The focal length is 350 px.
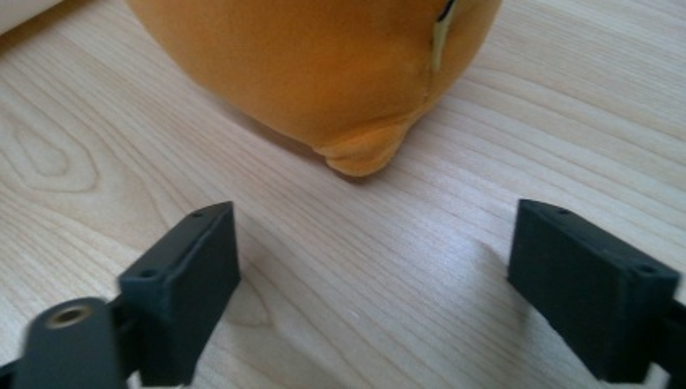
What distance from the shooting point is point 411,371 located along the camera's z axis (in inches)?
3.62

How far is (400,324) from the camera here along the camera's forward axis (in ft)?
0.320

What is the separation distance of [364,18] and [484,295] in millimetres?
81

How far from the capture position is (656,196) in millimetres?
117

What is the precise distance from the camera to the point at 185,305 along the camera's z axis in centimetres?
6.2

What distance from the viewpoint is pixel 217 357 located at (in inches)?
3.69

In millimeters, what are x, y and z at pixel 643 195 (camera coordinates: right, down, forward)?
(101, 0, 117)

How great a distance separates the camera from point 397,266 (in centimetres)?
10.6

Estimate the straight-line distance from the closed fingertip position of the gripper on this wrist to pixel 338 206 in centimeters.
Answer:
1.1

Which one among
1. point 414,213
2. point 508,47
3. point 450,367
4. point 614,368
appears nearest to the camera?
point 614,368

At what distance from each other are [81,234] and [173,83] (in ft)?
0.220

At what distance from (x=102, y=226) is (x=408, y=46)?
0.350 feet

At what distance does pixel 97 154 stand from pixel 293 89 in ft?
0.287

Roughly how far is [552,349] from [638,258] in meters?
0.046

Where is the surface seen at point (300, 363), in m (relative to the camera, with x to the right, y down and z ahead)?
(-0.011, 0.045, 0.093)

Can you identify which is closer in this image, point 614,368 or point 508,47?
point 614,368

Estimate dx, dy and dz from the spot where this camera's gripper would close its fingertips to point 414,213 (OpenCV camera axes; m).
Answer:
(0.015, 0.000, 0.002)

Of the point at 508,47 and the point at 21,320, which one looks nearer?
the point at 21,320

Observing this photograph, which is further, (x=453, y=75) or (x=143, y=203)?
(x=143, y=203)

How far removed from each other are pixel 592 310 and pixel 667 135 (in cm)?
10.7

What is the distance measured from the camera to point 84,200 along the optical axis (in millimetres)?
117

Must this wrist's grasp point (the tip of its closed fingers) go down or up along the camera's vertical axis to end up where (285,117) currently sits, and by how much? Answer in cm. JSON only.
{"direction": "up", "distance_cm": 2.7}

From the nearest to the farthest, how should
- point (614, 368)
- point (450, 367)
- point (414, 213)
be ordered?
point (614, 368) → point (450, 367) → point (414, 213)

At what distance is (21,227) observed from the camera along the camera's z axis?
112mm

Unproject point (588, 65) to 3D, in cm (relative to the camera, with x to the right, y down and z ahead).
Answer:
(10.3, -5.4, 14.6)

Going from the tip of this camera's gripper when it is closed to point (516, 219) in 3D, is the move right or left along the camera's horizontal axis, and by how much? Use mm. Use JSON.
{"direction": "right", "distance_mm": 34}

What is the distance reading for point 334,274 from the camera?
10.4 cm
